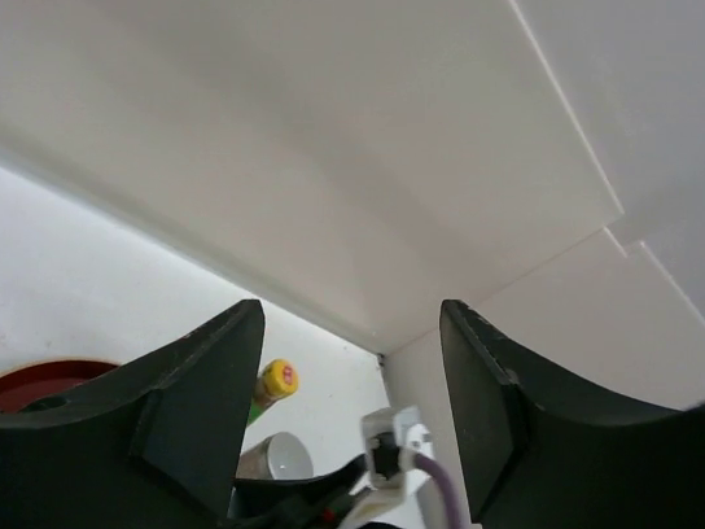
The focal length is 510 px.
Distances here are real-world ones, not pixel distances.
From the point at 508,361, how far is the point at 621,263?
89.9 centimetres

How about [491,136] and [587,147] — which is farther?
[587,147]

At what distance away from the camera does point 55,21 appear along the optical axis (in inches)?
19.65

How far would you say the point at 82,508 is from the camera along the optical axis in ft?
0.203

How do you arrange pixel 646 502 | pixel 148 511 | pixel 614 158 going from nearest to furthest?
pixel 646 502, pixel 148 511, pixel 614 158

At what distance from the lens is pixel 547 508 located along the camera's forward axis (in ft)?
0.210

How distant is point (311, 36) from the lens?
1.827ft

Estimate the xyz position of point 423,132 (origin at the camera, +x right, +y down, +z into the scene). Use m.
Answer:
(0.097, -0.179, 0.683)

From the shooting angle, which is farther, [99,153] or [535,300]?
[535,300]

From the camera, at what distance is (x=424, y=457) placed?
293mm

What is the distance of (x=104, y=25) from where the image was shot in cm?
51.0

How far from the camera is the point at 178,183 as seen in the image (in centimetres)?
67.3

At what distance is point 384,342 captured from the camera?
106.6 centimetres

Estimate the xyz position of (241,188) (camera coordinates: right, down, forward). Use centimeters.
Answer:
(-15.2, -10.4, 69.7)

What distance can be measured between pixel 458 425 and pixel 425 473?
0.631 feet

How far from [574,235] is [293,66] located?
2.004ft

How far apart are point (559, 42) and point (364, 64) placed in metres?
0.270

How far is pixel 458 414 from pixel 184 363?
6.7 centimetres

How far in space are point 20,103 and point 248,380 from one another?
0.576m

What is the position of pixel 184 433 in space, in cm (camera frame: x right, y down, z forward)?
(-3.0, 3.0, 9.1)

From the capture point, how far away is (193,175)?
669mm

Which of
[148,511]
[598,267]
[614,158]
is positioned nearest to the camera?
[148,511]
